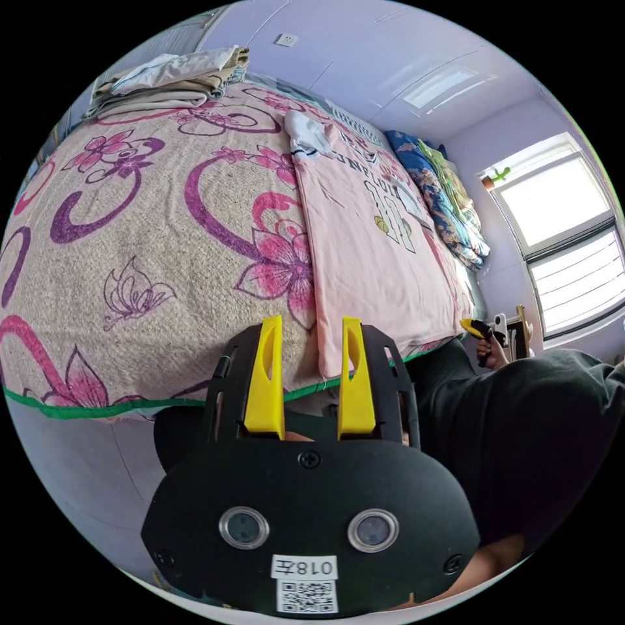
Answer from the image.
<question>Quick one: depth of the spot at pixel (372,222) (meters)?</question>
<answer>Around 0.414 m.</answer>
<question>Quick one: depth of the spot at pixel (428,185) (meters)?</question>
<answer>Around 0.908 m.</answer>
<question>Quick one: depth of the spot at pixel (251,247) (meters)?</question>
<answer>Around 0.214 m.</answer>
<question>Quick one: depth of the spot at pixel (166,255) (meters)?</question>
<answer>Around 0.150 m.</answer>
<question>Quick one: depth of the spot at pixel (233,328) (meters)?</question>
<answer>Around 0.181 m.</answer>
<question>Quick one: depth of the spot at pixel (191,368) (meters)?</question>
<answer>Around 0.154 m.</answer>
